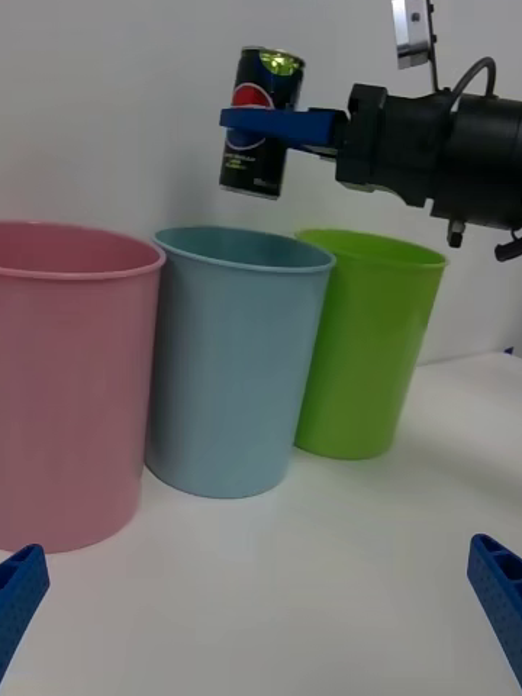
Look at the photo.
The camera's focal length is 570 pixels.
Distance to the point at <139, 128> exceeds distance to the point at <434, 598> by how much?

5 inches

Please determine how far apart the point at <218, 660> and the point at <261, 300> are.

10 inches

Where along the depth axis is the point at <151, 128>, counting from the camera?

21 inches

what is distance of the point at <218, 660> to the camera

13 inches

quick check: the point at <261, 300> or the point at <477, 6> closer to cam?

the point at <261, 300>

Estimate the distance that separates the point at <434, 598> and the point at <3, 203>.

18 inches

